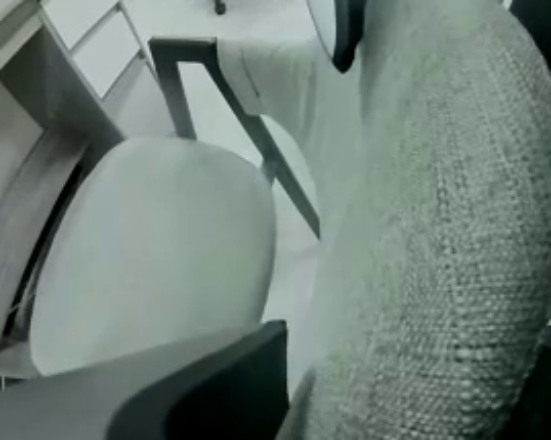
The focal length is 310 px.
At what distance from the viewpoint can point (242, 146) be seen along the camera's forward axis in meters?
1.11

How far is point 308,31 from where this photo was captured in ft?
4.41

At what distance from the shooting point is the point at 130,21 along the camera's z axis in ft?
2.36

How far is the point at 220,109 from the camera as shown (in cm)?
120.2

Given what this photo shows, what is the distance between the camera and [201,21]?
1519mm

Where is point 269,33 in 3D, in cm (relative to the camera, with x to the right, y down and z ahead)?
(-6.2, -91.7, 137.6)

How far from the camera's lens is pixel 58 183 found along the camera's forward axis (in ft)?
2.73

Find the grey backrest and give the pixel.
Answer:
(443, 230)

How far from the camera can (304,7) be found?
4.731 feet

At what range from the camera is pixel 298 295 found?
0.93m

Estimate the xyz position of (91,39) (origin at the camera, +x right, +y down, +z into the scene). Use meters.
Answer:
(-0.456, -0.404, 0.630)

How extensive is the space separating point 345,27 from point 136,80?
34.76 inches
